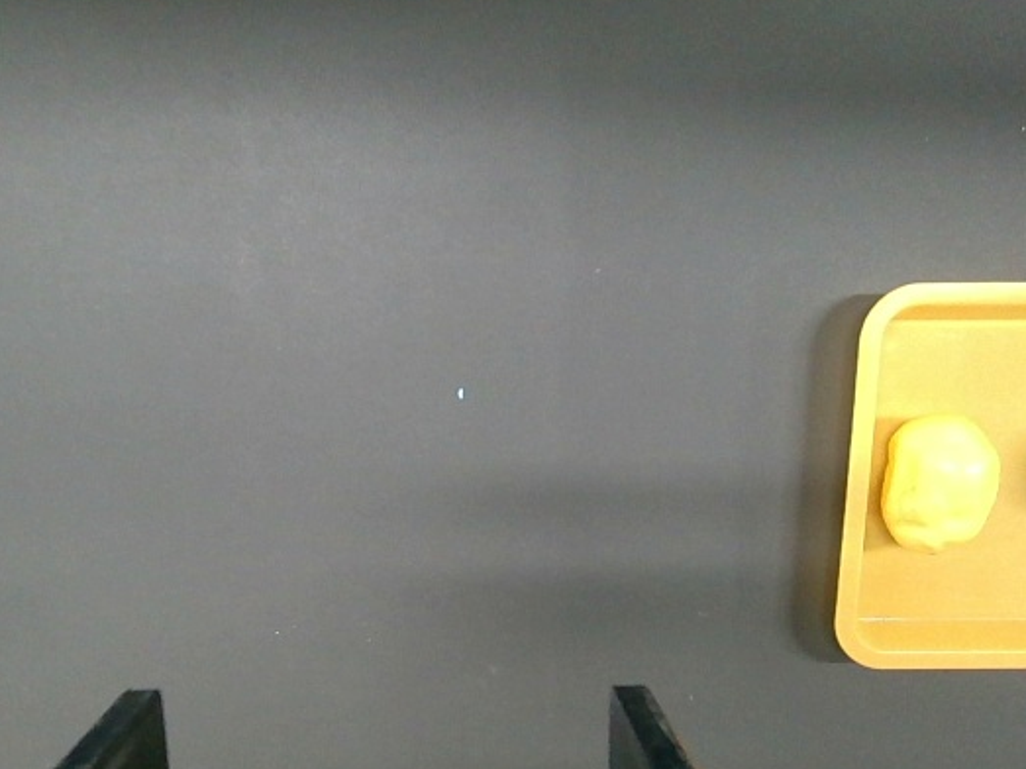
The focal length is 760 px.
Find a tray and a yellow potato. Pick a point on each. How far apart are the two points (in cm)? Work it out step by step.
Tray: at (970, 352), depth ≈ 51.2 cm
Yellow potato: at (938, 491), depth ≈ 48.5 cm
Offset in the image plane ≈ 10.1 cm
Depth offset = 51.2 - 48.5 = 2.7 cm
Distance = √(offset in the image plane² + depth offset²) = √(10.1² + 2.7²) = 10.5 cm
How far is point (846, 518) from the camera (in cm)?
51.4
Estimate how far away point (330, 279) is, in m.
0.51
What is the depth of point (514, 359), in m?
0.52
